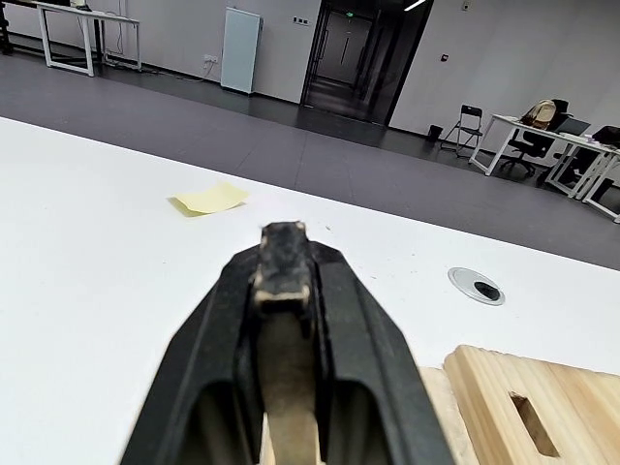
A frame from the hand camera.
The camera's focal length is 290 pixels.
What's the range from the camera to point (217, 293)? Answer: Roughly 6.8 cm
Point (270, 387) to point (438, 389), how far? Answer: Roughly 14.3 cm
Tell me the distance between the camera and point (118, 254). Answer: Roughly 23.9 cm
Which has the larger depth value, point (323, 207) or point (568, 387)? Answer: Point (323, 207)
